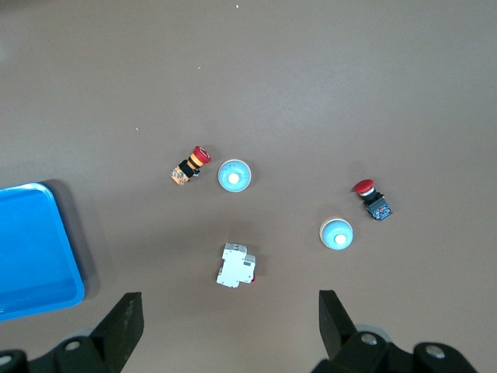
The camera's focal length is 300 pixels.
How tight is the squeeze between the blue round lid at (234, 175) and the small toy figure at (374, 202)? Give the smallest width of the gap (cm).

19.9 centimetres.

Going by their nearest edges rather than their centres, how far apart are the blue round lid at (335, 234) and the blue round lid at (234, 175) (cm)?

16.9 centimetres.

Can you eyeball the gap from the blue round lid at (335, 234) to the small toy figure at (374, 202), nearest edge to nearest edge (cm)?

4.4 centimetres.

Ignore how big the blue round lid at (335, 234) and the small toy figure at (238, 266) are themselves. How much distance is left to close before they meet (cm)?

13.4 centimetres.

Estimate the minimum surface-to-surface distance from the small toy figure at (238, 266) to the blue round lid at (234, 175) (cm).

10.6 centimetres.

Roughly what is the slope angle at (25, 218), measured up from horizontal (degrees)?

1°.

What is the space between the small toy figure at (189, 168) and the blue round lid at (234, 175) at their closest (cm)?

2.3 centimetres.

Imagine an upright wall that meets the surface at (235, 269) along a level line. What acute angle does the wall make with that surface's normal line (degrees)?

1°.

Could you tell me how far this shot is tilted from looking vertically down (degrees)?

10°.

